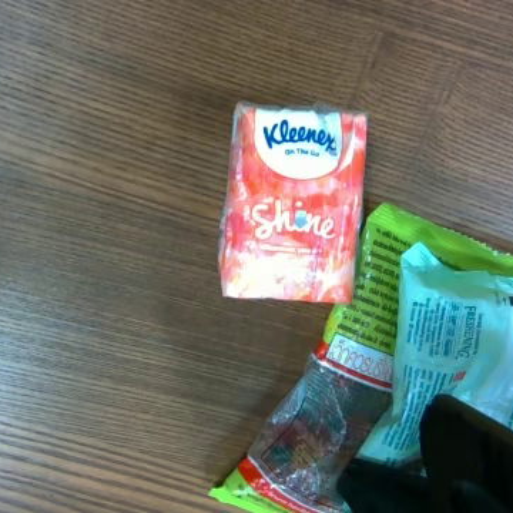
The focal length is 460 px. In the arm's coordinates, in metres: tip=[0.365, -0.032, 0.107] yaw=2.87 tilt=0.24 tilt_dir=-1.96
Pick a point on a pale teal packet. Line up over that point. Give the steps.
Pale teal packet: at (485, 349)
Going straight down, the gripper lands at: (184, 273)
Error right in the image: about 0.121 m
Error up in the image: about -0.022 m
Image right, in the arm's axes = (cos(yaw), sin(yaw)) = (cos(2.87), sin(2.87)) = (-0.963, 0.268)
Image up, in the arm's axes = (-sin(yaw), cos(yaw)) = (-0.268, -0.963)
Move = error right * image right + error up * image up = 0.121 * (-0.963, 0.268) + (-0.022) * (-0.268, -0.963) = (-0.111, 0.054) m
New position = tip + move = (0.365, -0.032) + (-0.111, 0.054) = (0.254, 0.022) m
Distance to move = sqrt((-0.111)^2 + 0.054^2) = 0.123 m
Lined up to begin with (within 0.02 m)? 0.123 >= 0.02, so no
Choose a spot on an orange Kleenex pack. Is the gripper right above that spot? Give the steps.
Orange Kleenex pack: at (297, 203)
Going straight down, the gripper lands at: (184, 273)
Error right in the image: about 0.042 m
Error up in the image: about 0.037 m
Image right, in the arm's axes = (cos(yaw), sin(yaw)) = (cos(2.87), sin(2.87)) = (-0.963, 0.268)
Image up, in the arm's axes = (-sin(yaw), cos(yaw)) = (-0.268, -0.963)
Move = error right * image right + error up * image up = 0.042 * (-0.963, 0.268) + 0.037 * (-0.268, -0.963) = (-0.050, -0.024) m
New position = tip + move = (0.365, -0.032) + (-0.050, -0.024) = (0.315, -0.056) m
Distance to move = sqrt((-0.050)^2 + (-0.024)^2) = 0.055 m
Lined up (within 0.02 m)? 0.055 >= 0.02, so no
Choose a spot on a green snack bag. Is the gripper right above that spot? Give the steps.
Green snack bag: at (374, 278)
Going straight down, the gripper lands at: (184, 273)
Error right in the image: about 0.085 m
Error up in the image: about 0.001 m
Image right, in the arm's axes = (cos(yaw), sin(yaw)) = (cos(2.87), sin(2.87)) = (-0.963, 0.268)
Image up, in the arm's axes = (-sin(yaw), cos(yaw)) = (-0.268, -0.963)
Move = error right * image right + error up * image up = 0.085 * (-0.963, 0.268) + 0.001 * (-0.268, -0.963) = (-0.082, 0.022) m
New position = tip + move = (0.365, -0.032) + (-0.082, 0.022) = (0.283, -0.010) m
Distance to move = sqrt((-0.082)^2 + 0.022^2) = 0.085 m
Lined up (within 0.02 m)? 0.085 >= 0.02, so no
